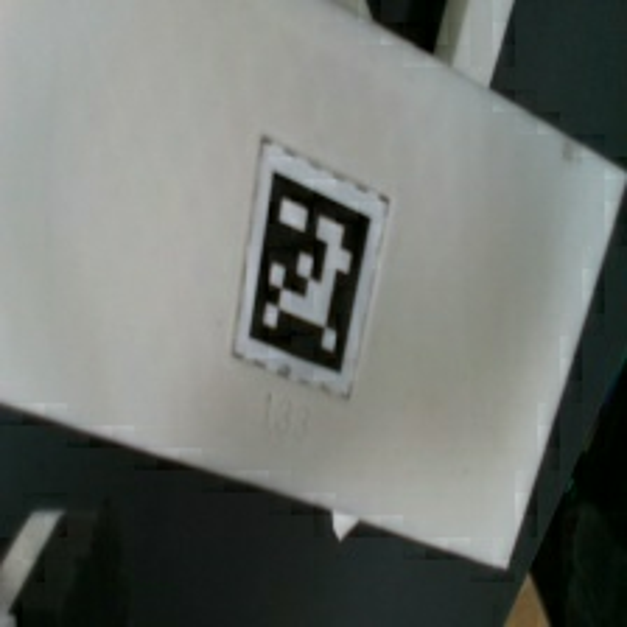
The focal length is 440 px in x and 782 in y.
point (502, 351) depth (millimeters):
94
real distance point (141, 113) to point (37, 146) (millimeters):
17
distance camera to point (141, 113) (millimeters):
76
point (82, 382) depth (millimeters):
84
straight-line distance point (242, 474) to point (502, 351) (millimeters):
57
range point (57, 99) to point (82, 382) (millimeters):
29
